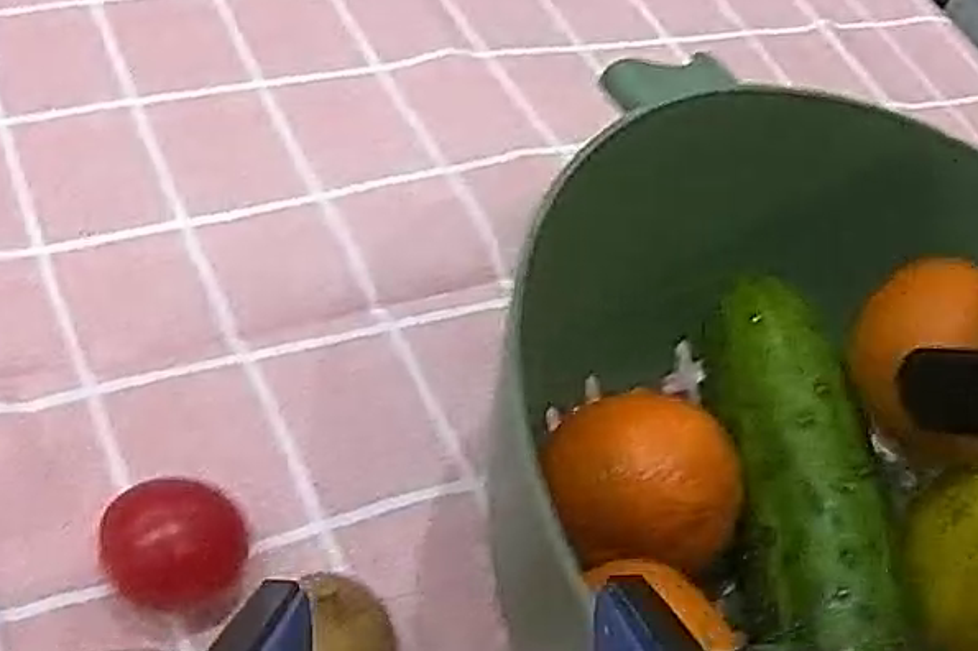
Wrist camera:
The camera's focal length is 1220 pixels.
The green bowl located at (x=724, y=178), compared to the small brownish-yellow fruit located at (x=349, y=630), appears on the right side in the image.
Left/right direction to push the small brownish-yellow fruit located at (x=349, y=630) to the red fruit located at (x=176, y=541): left.
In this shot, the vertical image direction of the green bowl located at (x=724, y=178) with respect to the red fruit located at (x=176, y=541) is up.
